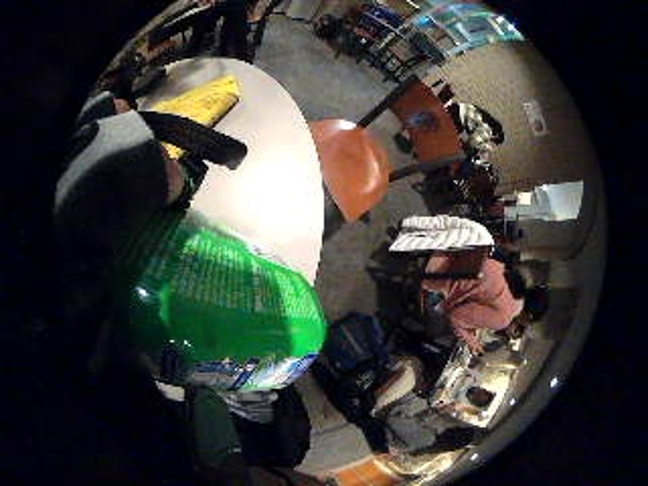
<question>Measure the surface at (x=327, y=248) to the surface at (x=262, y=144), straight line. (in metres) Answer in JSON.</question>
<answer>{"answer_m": 0.914}</answer>
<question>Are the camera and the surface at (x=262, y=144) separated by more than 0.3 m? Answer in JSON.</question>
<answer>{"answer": false}</answer>
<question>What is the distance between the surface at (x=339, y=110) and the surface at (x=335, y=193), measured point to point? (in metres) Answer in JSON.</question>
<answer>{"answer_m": 1.159}</answer>
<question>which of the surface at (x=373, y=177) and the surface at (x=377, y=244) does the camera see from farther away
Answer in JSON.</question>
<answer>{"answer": "surface at (x=377, y=244)"}</answer>
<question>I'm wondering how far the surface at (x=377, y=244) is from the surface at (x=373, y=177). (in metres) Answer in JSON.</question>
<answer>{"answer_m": 0.723}</answer>
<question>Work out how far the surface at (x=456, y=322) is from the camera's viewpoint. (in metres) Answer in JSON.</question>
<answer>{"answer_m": 0.656}</answer>
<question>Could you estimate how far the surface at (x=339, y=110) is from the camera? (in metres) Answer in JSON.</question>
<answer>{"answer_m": 1.170}</answer>
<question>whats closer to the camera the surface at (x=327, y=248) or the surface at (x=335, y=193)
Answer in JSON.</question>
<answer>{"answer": "surface at (x=335, y=193)"}</answer>
